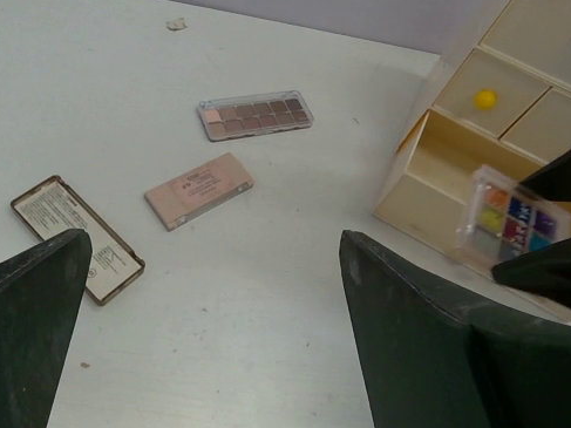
Question: Horizontally in the photo, is the path from the square glitter palette seen at (511,221) to the long eyeshadow palette seen at (256,116) to the right or to the left?
Answer: left

Question: Compared with the long eyeshadow palette seen at (256,116), which side is the brown-rimmed palette seen at (111,265) on in the image, left or right?
Answer: left

Question: Given the pink compact and the chest, which one is closer to the end-effector's fingertips?
Answer: pink compact

Question: To put the long eyeshadow palette seen at (256,116) at the brown-rimmed palette seen at (111,265), which way in the frame must it move? Answer with up or down.
Answer: down

Question: To get to the yellow knob, what vertical direction in the photo does the pink compact need to move in?
Answer: up

